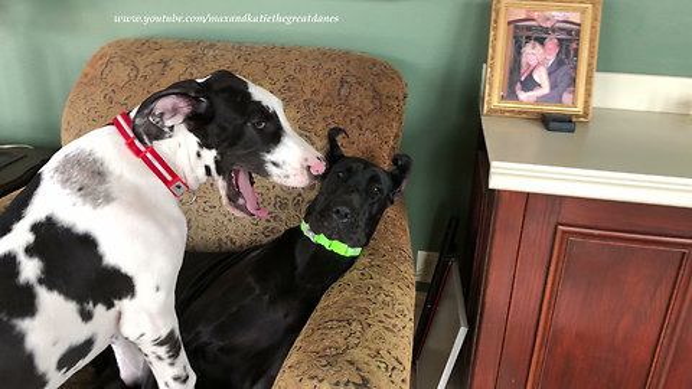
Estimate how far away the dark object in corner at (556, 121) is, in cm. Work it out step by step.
Opposite edges: (541, 121), (575, 124)
Actual size ≈ 9.3 cm
Apparent size = √((575 − 541)² + (124 − 121)²) = 34 px
Focal length ≈ 550 px
Depth = focal length × actual size / apparent size = 550 × 9.3 / 34 = 150.4 cm
